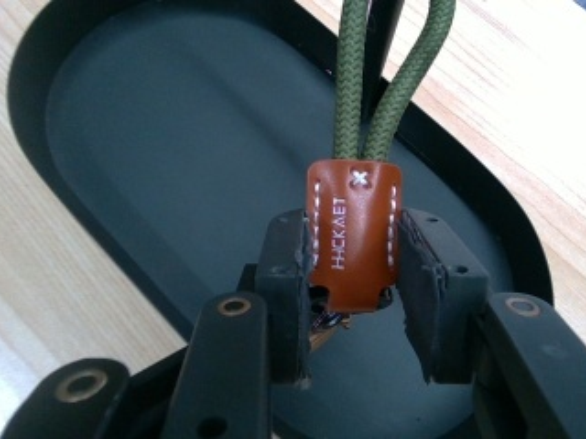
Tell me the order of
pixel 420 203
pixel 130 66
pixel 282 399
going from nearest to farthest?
pixel 282 399 → pixel 420 203 → pixel 130 66

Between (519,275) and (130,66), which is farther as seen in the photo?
(130,66)

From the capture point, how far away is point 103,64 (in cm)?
23.6

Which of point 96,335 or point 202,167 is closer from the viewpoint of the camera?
point 96,335

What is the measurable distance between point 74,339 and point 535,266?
222mm

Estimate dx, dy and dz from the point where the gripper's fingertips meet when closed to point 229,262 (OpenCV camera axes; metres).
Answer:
(-0.048, 0.013, 0.092)

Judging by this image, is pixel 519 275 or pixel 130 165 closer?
pixel 519 275

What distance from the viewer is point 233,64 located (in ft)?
0.773

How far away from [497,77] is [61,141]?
0.255 metres

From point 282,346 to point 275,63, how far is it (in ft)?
0.646

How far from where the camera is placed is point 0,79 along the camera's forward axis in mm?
233

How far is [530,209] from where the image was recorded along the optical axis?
21.3cm

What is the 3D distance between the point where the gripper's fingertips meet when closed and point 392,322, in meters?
0.099

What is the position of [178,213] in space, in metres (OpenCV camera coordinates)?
(-0.059, -0.003, 0.212)

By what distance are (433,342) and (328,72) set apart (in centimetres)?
19.0

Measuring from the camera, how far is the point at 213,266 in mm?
204

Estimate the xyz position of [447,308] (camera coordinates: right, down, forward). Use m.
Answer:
(0.030, 0.017, 0.074)

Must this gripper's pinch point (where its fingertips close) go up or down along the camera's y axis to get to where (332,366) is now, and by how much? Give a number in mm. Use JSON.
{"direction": "down", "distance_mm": 62}

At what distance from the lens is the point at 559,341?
0.059 meters

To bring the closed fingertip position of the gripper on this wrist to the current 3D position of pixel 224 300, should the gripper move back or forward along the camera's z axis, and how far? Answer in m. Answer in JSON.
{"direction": "back", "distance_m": 0.037}

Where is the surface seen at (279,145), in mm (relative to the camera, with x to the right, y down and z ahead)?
(-7, -41, 221)

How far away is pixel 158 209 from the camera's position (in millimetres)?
212

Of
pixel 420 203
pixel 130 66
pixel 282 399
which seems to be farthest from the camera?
pixel 130 66

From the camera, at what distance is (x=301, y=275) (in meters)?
0.080

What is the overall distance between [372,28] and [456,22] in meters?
0.120

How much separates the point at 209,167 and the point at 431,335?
16.6 cm

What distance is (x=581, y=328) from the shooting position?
0.641 ft
